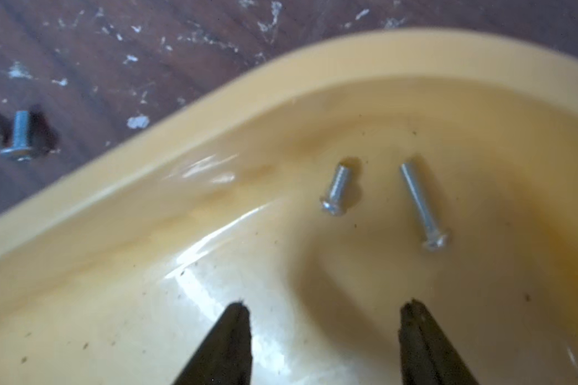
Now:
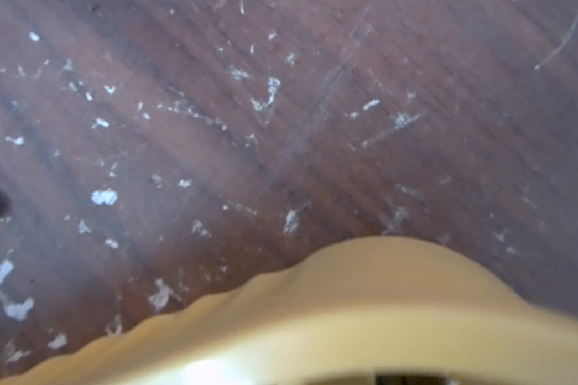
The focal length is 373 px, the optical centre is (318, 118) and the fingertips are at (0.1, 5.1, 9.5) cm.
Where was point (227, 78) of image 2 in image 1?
[236, 6]
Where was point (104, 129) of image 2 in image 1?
[134, 63]
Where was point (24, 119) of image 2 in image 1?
[66, 63]
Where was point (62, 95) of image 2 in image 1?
[97, 38]
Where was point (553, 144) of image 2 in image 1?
[526, 29]
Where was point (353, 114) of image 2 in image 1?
[347, 24]
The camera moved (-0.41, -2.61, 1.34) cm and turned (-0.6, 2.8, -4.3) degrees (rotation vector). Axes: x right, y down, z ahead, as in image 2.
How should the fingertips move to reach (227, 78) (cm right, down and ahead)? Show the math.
In image 1: (236, 6)
Lens distortion: small
Corrected for the turn = (236, 6) rotated by (0.6, -2.8, 4.3) degrees = (225, -6)
Parallax in y = -6 - 78 = -84 px
Pixels from centre = -6 - 118 = -124 px
Depth = (focal length * move down - pixels from centre * move ahead) / parallax = (373 * (-2.61) - (-124) * 1.34) / (-84) = (-973.53 - (-166.16)) / (-84) = -807.37 / (-84) = 9.6 cm
Right of the camera = (x - centre x) * depth / focal length = (227 - 318) * 9.6 / 373 = -2.3 cm
Down from the camera = (y - centre y) * depth / focal length = (78 - 118) * 9.6 / 373 = -1.0 cm
From the fingertips = (right, down, depth) - fingertips = (-2.3, -1.0, 9.6) - (0.1, 5.1, 9.5) = (-2.4, -6.1, 0.1) cm
Would the fingertips close on that exact spot? no
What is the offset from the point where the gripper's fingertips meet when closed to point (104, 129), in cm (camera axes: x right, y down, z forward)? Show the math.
In image 1: (134, 63)
Lens distortion: small
Corrected for the turn = (134, 63) rotated by (0.6, -2.8, 4.3) degrees = (115, 43)
Parallax in y = 43 - 129 = -86 px
Pixels from centre = 43 - 118 = -75 px
Depth = (focal length * move down - pixels from centre * move ahead) / parallax = (373 * (-2.61) - (-75) * 1.34) / (-86) = (-973.53 - (-100.5)) / (-86) = -873.03 / (-86) = 10.2 cm
Right of the camera = (x - centre x) * depth / focal length = (104 - 318) * 10.2 / 373 = -5.9 cm
Down from the camera = (y - centre y) * depth / focal length = (129 - 118) * 10.2 / 373 = 0.3 cm
From the fingertips = (right, down, depth) - fingertips = (-5.9, 0.3, 10.2) - (0.1, 5.1, 9.5) = (-6.0, -4.8, 0.7) cm
Would the fingertips close on that exact spot? no
